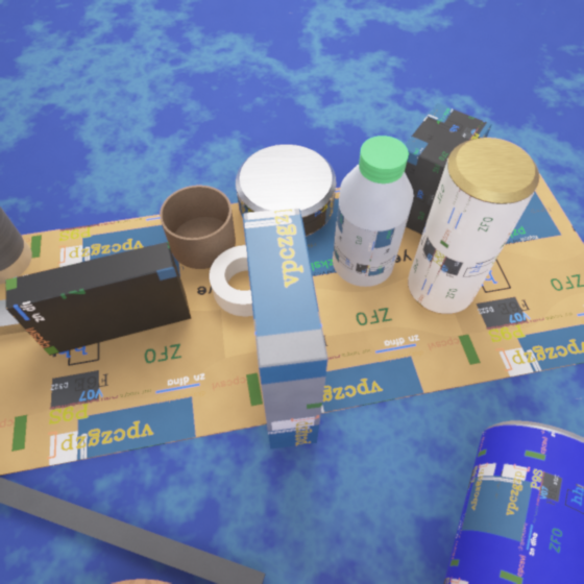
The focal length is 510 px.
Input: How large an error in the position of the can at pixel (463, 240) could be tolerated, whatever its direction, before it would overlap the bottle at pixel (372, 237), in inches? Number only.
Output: 0.5
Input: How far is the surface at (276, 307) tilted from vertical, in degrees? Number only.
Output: 90
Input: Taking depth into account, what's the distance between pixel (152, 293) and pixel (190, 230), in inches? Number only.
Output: 4.0
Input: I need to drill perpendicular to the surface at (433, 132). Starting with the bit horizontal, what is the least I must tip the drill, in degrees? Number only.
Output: 90
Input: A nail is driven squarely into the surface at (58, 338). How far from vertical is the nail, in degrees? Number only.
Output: 90
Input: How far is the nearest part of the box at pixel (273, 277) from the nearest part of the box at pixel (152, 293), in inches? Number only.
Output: 2.1
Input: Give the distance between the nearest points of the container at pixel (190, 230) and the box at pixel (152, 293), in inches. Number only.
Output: 1.0
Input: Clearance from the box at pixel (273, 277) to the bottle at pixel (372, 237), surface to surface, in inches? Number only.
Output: 2.2
